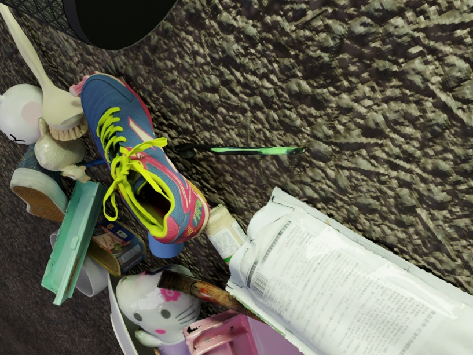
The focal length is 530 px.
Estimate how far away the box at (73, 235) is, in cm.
81.3
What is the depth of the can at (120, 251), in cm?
85.7
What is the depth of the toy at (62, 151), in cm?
78.7
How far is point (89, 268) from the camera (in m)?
0.919
